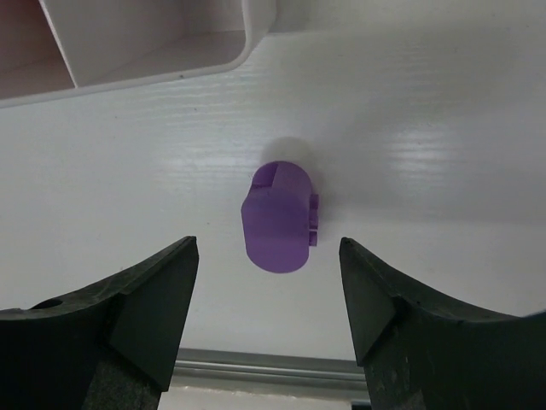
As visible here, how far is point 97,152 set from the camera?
0.714ft

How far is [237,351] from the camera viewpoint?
32.6cm

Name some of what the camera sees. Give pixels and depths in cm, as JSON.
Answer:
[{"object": "tray", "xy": [171, 55], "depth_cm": 12.1}, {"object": "worktop", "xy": [426, 127], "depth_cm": 18.0}]

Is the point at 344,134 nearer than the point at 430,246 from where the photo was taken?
Yes

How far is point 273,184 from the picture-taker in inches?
7.15

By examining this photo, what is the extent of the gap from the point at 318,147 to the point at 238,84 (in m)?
0.057

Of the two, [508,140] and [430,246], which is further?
[430,246]

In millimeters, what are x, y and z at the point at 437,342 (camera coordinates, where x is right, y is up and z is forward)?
(26, -23, 56)

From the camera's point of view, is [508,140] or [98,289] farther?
[508,140]

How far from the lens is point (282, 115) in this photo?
187 millimetres

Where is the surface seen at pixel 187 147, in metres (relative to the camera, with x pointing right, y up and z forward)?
(-0.058, 0.034, 0.206)

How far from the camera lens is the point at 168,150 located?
0.209 meters

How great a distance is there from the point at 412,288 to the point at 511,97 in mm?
135

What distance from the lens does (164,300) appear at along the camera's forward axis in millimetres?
106

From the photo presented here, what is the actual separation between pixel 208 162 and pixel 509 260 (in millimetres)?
209

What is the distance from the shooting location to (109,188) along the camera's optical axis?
23.3 cm

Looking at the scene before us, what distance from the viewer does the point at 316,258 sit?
0.800ft

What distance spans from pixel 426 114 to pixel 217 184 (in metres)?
0.130
